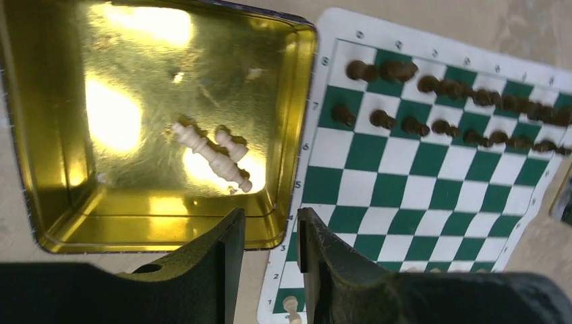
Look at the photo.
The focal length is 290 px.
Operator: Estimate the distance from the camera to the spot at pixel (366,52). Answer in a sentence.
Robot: The picture puts the spot at pixel (366,52) at a depth of 241 mm.
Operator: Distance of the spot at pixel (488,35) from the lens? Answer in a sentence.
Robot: The picture puts the spot at pixel (488,35) at a depth of 263 mm.
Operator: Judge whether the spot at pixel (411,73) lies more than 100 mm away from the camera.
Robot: yep
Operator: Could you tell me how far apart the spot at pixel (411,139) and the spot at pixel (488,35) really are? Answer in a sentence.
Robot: distance from the spot at pixel (411,139) to the spot at pixel (488,35) is roughly 114 mm
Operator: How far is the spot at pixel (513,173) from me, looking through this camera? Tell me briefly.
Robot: The depth of the spot at pixel (513,173) is 332 mm.
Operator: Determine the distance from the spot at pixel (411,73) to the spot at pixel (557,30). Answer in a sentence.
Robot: Taking depth into account, the spot at pixel (411,73) and the spot at pixel (557,30) are 184 mm apart.
